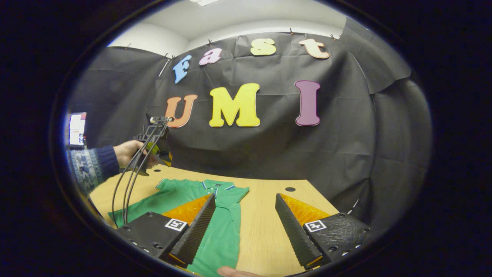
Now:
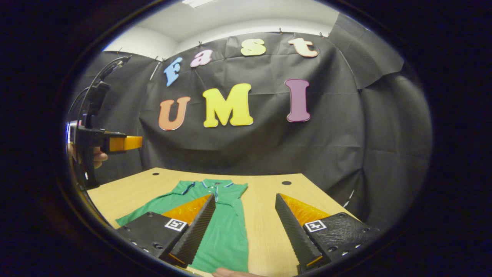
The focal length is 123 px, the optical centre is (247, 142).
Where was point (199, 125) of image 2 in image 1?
[205, 124]
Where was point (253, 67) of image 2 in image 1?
[262, 67]
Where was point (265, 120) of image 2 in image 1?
[272, 123]
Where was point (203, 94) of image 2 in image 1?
[211, 92]
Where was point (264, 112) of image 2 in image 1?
[272, 113]
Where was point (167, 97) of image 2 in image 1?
[174, 94]
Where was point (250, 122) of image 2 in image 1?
[257, 123]
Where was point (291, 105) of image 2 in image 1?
[300, 107]
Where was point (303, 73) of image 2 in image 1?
[314, 75]
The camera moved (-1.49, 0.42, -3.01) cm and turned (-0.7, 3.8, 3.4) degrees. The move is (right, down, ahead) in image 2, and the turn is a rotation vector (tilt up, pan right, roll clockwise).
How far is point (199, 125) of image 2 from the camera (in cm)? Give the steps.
Same point in image 1: (205, 124)
Lens distortion: small
With the camera's turn undone = (205, 124) rotated by (0.7, -3.8, -3.4) degrees = (195, 125)
Disparity in x = 195 - 199 = -4 px, too small to triangulate
Depth by eye: about 81.6 cm
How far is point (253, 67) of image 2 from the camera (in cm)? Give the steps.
Same point in image 1: (262, 67)
Lens distortion: too large to triangulate
Depth by eye: about 71.4 cm
